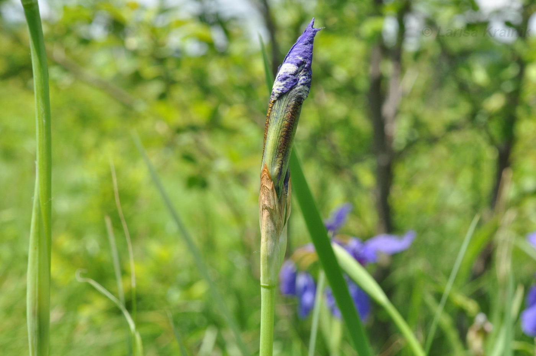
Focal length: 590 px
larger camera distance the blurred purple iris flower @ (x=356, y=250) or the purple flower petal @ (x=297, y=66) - The blurred purple iris flower
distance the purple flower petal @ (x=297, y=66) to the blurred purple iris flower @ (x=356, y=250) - 16.7 cm
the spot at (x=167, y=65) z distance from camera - 45.0 cm
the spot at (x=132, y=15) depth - 41.9 cm
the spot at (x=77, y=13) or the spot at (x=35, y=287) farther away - The spot at (x=77, y=13)
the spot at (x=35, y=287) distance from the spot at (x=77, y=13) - 25.7 cm
